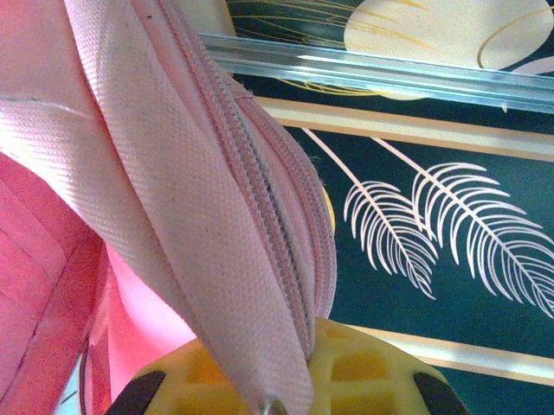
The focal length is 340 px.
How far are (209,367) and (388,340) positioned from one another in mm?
551

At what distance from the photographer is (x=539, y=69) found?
19.42 inches

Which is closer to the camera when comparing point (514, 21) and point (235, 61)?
point (514, 21)

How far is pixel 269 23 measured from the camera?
485 millimetres

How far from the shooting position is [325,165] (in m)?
0.565

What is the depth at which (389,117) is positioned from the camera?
22.00 inches

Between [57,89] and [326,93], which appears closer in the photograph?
[57,89]

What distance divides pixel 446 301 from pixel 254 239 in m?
0.572

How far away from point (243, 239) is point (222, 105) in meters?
0.030

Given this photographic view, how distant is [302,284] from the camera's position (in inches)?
2.94

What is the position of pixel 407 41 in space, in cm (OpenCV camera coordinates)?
(18.5, -23.6, 47.5)

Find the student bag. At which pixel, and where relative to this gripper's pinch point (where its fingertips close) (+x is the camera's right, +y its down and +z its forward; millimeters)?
[174, 173], offset (-20, -41, -29)

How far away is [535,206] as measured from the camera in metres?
0.540

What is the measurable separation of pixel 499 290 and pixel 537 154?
0.225 metres

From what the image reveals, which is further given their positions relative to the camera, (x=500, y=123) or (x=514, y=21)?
(x=500, y=123)

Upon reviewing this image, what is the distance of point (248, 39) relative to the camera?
1.754 feet

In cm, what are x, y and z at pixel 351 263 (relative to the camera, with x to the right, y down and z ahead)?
(12.5, 8.8, 55.9)

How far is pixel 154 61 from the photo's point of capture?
69mm
